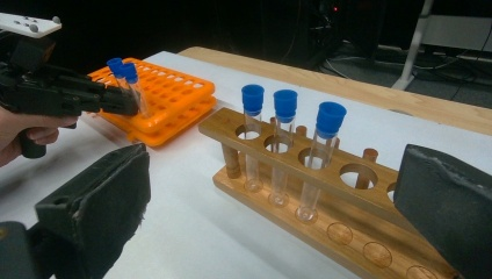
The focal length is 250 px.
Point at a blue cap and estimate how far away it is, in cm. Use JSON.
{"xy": [284, 95], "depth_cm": 16.9}
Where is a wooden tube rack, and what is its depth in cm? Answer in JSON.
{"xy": [359, 231], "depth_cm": 20.5}
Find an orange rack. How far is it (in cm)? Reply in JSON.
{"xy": [180, 99], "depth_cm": 34.3}
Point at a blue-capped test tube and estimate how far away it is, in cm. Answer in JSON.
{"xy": [332, 112], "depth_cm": 14.9}
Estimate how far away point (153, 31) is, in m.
1.31
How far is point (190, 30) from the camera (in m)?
1.55
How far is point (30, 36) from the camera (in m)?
0.25
